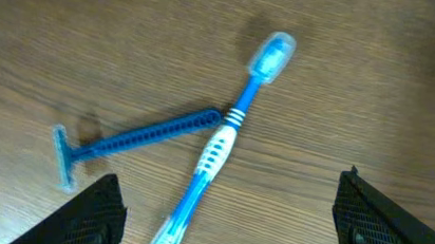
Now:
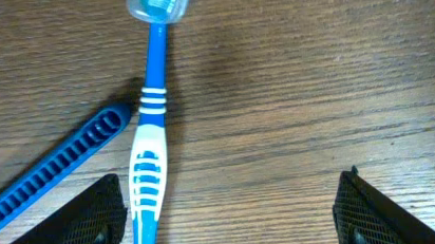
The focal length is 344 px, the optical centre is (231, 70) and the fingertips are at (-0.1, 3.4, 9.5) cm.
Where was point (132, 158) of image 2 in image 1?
[211, 140]
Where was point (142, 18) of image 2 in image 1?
[254, 75]
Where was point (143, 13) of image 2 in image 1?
[254, 73]
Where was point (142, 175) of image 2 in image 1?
[212, 150]
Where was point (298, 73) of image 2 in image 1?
[311, 135]
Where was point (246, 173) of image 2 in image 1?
[264, 178]
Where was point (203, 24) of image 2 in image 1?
[275, 92]
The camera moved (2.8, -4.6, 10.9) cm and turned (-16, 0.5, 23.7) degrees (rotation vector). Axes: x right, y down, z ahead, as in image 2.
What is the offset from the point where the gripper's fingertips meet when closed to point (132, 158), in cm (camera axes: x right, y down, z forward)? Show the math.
Match in image 1: (211, 140)
Lens distortion: small
Without the rotation = (211, 140) rotated by (16, -0.5, -23.7) degrees = (218, 48)
Disparity in y = 48 - 158 = -110 px
Pixels from centre = 48 - 70 = -22 px
Depth = (focal length * move down - pixels from centre * move ahead) / disparity = (344 * (-4.6) - (-22) * 10.9) / (-110) = (-1582.4 - (-239.8)) / (-110) = -1342.6 / (-110) = 12.2 cm
Right of the camera = (x - centre x) * depth / focal length = (132 - 231) * 12.2 / 344 = -3.5 cm
Down from the camera = (y - centre y) * depth / focal length = (158 - 70) * 12.2 / 344 = 3.1 cm
Offset = (right, down, depth) - fingertips = (-3.5, 3.1, 12.2) - (-0.1, 3.4, 9.5) = (-3.4, -0.3, 2.7) cm
Between the fingers? no
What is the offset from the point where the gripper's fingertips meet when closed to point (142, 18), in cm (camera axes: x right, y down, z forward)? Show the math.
Match in image 1: (254, 75)
Lens distortion: small
Without the rotation = (254, 75) rotated by (16, -0.5, -23.7) degrees = (232, -30)
Disparity in x = 232 - 142 = 90 px
Pixels from centre = 232 - 231 = 1 px
Depth = (focal length * move right - pixels from centre * move ahead) / disparity = (344 * 2.8 - 1 * 10.9) / 90 = (963.2 - 10.9) / 90 = 952.3 / 90 = 10.6 cm
Right of the camera = (x - centre x) * depth / focal length = (142 - 231) * 10.6 / 344 = -2.7 cm
Down from the camera = (y - centre y) * depth / focal length = (18 - 70) * 10.6 / 344 = -1.6 cm
Offset = (right, down, depth) - fingertips = (-2.7, -1.6, 10.6) - (-0.1, 3.4, 9.5) = (-2.6, -5.0, 1.1) cm
Between the fingers? no
